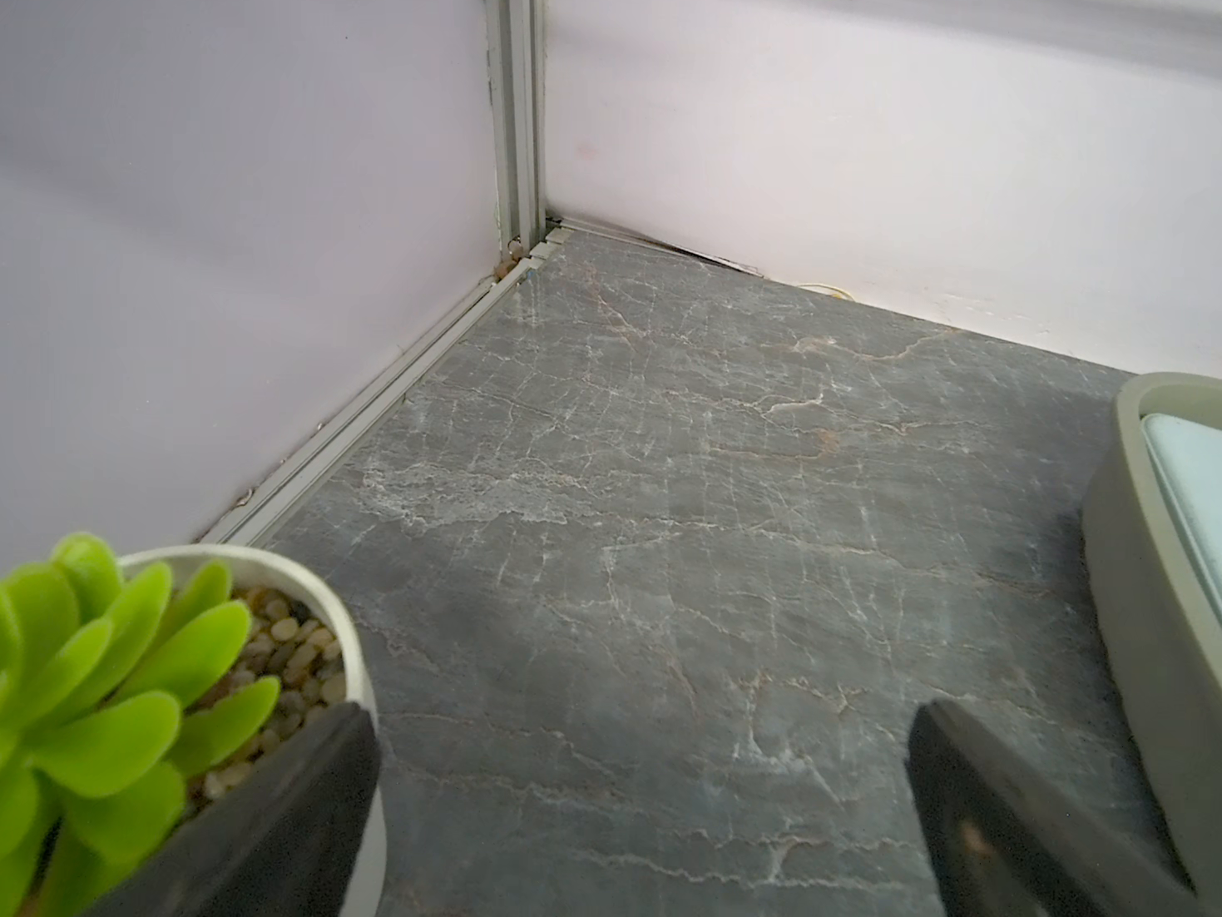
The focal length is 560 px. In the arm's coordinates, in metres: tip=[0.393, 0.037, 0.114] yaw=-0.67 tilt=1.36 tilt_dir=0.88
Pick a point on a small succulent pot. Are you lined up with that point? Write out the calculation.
Small succulent pot: pixel (256, 567)
Going straight down, the gripper lands at: (598, 899)
Gap right in the picture ≈ -0.087 m
Gap up in the picture ≈ 0.039 m
Picture right, in the arm's axes = (cos(yaw), sin(yaw)) = (cos(-0.67), sin(-0.67)) = (0.784, -0.621)
Picture up, in the arm's axes = (-sin(yaw), cos(yaw)) = (0.621, 0.784)
Move = gap right × picture right + gap up × picture up = -0.087 × (0.784, -0.621) + 0.039 × (0.621, 0.784) = (-0.044, 0.085) m
Target = tip + move = (0.393, 0.037) + (-0.044, 0.085) = (0.349, 0.122) m
Length of the move = √((-0.044)² + 0.085²) = 0.096 m
Lined up (within 0.02 m)? 0.096 ≥ 0.02, so no
